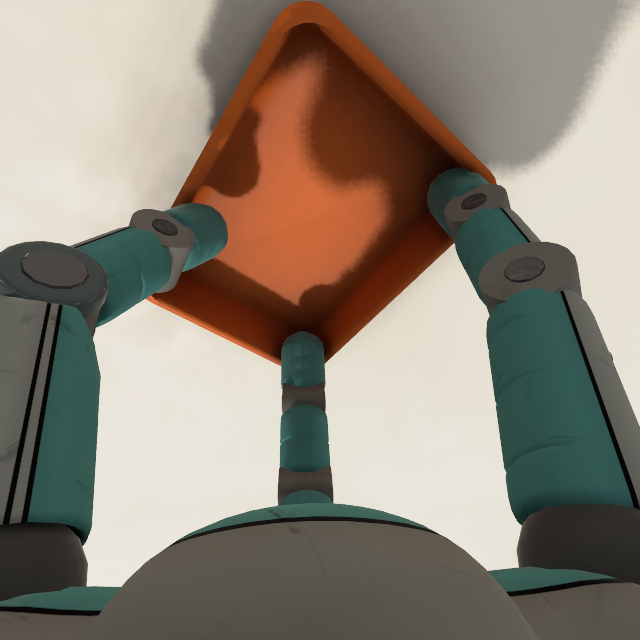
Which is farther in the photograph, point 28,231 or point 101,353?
point 101,353

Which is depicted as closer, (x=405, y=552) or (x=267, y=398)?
(x=405, y=552)

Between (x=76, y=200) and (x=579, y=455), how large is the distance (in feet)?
0.70

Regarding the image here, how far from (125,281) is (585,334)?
0.353 feet

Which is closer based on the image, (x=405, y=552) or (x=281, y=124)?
(x=405, y=552)

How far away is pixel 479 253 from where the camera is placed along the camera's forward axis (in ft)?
0.36

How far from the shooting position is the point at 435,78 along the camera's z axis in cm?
15.6

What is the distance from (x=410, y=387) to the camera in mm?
275

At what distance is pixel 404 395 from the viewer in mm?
280

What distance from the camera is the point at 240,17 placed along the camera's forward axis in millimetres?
142

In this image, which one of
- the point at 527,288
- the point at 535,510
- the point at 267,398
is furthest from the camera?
the point at 267,398

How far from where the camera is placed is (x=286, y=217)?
0.18 meters

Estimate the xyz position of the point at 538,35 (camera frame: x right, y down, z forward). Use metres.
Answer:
(0.084, -0.110, 0.149)

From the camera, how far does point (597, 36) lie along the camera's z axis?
15.0cm

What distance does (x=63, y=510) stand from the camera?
5.8 cm

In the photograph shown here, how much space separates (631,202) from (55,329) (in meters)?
0.25

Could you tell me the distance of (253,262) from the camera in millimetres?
196

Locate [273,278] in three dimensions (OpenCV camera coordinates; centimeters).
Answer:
(-2.4, -2.2, 20.2)

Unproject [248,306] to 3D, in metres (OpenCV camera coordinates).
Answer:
(-0.039, -0.007, 0.209)

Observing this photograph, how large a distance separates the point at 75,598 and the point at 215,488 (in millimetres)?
332

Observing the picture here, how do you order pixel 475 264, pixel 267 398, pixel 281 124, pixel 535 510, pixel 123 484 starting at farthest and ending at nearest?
1. pixel 123 484
2. pixel 267 398
3. pixel 281 124
4. pixel 475 264
5. pixel 535 510

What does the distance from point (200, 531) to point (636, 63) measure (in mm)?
221

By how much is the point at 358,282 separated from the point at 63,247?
0.448ft
